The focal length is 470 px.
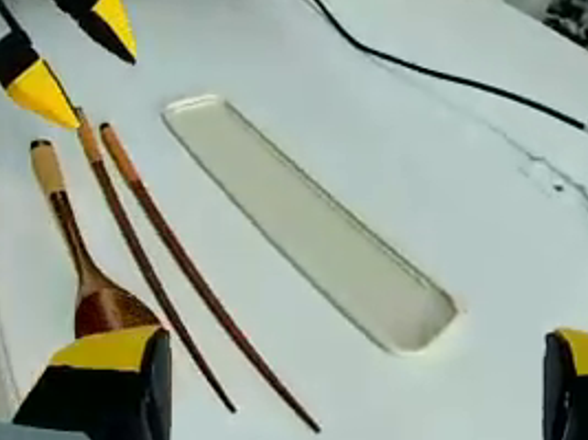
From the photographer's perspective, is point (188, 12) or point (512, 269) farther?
point (188, 12)

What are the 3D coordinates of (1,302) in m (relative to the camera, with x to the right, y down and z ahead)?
(-0.143, 0.047, 0.194)

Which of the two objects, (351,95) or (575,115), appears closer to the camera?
(351,95)

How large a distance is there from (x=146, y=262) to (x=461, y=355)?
0.555ft

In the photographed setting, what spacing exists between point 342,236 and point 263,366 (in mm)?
101

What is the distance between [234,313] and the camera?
0.743 feet

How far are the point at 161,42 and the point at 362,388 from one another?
1.152 feet

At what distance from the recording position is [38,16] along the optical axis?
1.303 feet

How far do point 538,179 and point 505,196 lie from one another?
5.7cm

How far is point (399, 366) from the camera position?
0.22 metres

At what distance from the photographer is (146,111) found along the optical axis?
1.073ft

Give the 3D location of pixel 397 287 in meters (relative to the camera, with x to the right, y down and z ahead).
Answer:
(0.057, 0.039, 0.257)

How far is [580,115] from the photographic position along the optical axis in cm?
49.6

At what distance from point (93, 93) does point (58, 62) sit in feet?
0.21

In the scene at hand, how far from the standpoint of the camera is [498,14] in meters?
0.78

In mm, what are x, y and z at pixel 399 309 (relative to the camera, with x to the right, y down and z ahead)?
(56, 50, 246)

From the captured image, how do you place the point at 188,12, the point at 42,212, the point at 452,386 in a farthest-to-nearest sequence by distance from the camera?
the point at 188,12 > the point at 42,212 > the point at 452,386

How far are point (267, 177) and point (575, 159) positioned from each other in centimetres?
32.0

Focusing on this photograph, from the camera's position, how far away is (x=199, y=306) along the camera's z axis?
0.22 meters

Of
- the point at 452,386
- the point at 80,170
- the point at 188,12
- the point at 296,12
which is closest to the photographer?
the point at 452,386

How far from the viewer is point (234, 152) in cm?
31.4

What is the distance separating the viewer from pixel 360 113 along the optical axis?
386 millimetres

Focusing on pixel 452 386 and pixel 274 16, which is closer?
pixel 452 386
